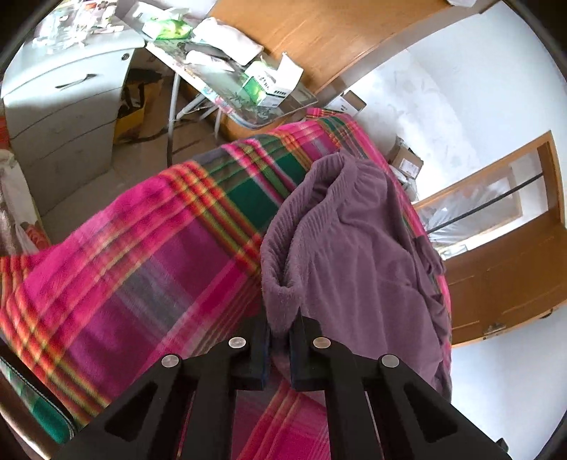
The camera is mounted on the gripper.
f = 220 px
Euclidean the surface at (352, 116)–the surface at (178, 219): 55.1 inches
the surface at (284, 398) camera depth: 4.8 inches
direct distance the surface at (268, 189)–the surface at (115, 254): 5.3 inches
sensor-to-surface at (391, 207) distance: 11.7 inches
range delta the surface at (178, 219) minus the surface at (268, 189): -2.5 inches
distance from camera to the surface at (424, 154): 46.8 inches
